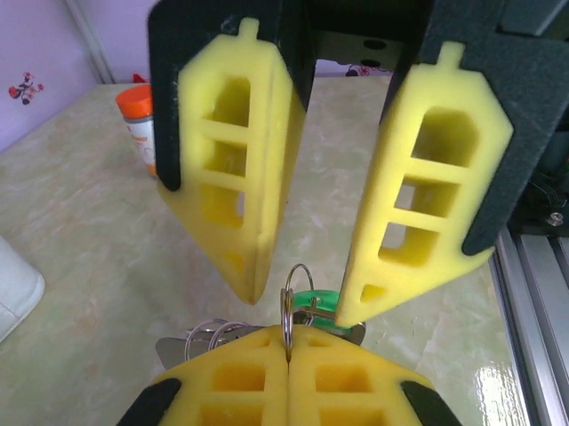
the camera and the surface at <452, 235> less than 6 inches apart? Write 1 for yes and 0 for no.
1

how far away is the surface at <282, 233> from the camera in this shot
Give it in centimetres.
36.3 centimetres.

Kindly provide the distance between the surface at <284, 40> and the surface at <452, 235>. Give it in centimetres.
Around 5.1 centimetres, point to point.

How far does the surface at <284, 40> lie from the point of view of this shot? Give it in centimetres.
Depth: 6.7 centimetres.

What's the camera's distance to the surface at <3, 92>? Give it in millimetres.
Maybe 592 millimetres.

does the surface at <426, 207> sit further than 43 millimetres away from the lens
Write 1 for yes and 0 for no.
1

